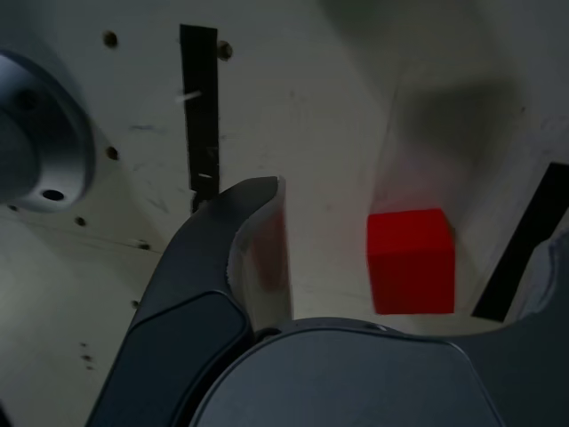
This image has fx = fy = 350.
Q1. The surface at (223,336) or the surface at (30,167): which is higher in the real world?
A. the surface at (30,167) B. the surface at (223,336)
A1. B

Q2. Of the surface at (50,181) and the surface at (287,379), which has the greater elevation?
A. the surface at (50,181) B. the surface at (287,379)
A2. B

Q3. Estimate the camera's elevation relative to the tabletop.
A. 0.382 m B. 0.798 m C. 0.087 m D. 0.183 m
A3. D

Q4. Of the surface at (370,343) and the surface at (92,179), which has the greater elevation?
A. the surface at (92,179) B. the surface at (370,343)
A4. B

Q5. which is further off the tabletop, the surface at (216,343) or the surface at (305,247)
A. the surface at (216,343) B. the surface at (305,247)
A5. A

